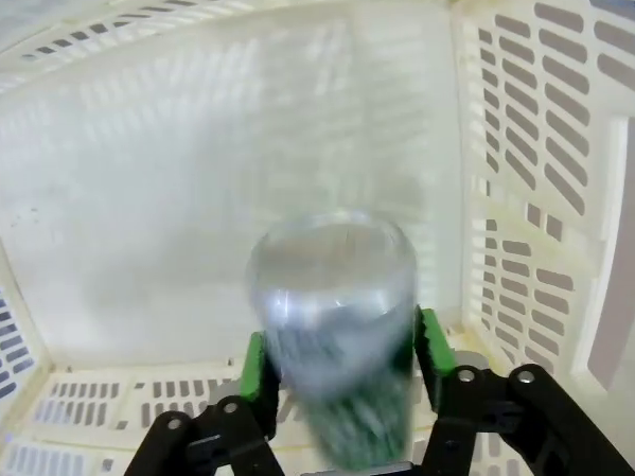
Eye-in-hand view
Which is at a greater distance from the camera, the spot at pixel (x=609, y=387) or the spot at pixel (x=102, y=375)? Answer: The spot at pixel (x=102, y=375)
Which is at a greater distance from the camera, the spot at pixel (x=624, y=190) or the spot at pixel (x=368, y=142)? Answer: The spot at pixel (x=368, y=142)
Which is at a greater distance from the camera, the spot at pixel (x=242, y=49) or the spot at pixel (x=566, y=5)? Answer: The spot at pixel (x=242, y=49)
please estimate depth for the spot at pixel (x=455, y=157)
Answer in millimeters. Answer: 233 mm
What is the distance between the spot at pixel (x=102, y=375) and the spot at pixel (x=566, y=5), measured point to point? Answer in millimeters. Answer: 383 mm
